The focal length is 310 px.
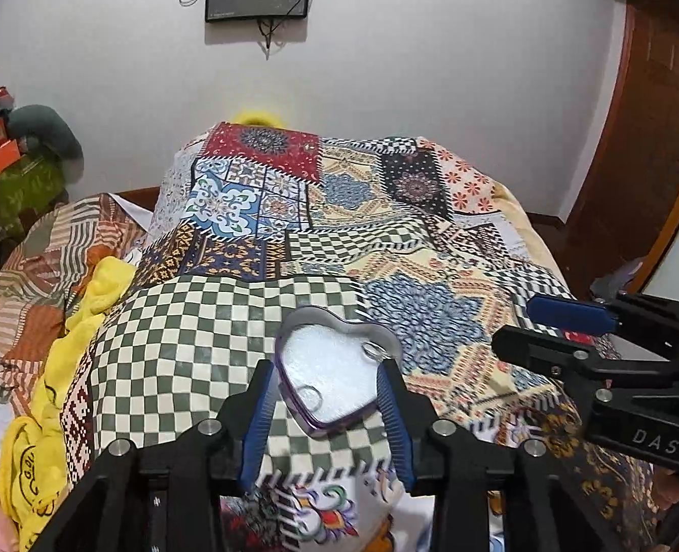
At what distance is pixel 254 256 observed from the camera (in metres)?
0.368

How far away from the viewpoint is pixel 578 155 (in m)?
1.538

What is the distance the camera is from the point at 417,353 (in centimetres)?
27.7

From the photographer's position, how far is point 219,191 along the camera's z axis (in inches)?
18.24

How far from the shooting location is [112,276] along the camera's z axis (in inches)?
15.79

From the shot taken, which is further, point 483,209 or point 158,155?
point 158,155

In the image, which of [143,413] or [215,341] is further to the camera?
[215,341]

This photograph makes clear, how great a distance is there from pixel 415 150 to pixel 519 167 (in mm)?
1306

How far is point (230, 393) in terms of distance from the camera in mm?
218

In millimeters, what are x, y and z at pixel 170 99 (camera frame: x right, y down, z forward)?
(-726, -781, 1051)

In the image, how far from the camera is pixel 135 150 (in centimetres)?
115.7

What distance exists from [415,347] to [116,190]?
1634 millimetres

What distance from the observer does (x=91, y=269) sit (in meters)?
0.607

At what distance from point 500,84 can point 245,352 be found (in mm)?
1700

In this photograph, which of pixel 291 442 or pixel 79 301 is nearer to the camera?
pixel 291 442

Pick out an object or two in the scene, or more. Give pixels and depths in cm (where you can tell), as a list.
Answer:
- yellow cloth [68,358]: 26.0 cm
- heart-shaped tin [300,415]: 21.4 cm
- stone ring [373,352]
- wooden door [657,141]
- patchwork bedspread [429,278]: 35.6 cm

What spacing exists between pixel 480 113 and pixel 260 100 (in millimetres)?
1079

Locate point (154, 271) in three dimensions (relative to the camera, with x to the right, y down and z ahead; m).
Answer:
(-0.201, -0.006, 0.298)
